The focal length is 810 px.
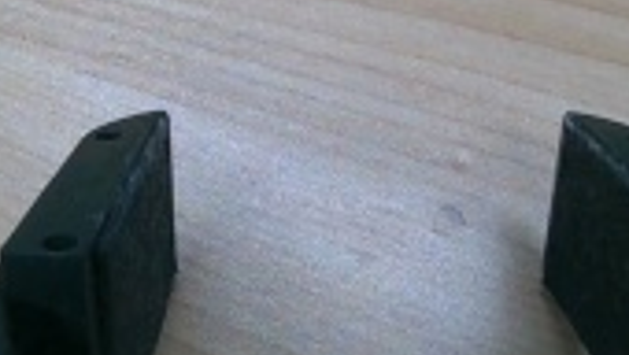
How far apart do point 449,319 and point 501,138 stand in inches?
1.14

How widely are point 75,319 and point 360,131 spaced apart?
6.1cm

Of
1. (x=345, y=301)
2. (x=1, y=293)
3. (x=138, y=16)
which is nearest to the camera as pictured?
(x=1, y=293)

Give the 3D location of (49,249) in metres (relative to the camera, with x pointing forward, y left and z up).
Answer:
(0.068, 0.022, -0.006)

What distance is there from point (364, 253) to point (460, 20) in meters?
0.04

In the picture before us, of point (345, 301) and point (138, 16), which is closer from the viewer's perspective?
point (345, 301)

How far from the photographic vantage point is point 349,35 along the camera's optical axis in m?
0.13

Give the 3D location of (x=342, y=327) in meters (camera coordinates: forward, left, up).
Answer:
(0.105, -0.003, -0.019)

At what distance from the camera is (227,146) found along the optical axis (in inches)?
4.60

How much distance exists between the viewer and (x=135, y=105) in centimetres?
12.0

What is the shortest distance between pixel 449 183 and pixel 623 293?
0.130ft

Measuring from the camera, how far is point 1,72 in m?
0.12

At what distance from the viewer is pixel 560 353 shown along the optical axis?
0.10m

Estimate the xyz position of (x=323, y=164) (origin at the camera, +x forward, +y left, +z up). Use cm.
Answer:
(11.6, -0.1, 0.2)

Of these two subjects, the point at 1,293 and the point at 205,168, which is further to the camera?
the point at 205,168

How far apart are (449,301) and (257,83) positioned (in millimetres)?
43

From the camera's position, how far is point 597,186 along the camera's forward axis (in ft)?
0.27

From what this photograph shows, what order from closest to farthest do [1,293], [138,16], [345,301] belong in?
[1,293], [345,301], [138,16]

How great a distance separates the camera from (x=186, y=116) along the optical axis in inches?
4.68

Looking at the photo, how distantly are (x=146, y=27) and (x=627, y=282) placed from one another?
0.08 metres

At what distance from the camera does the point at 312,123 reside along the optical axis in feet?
0.39

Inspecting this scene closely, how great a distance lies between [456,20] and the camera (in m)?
0.13
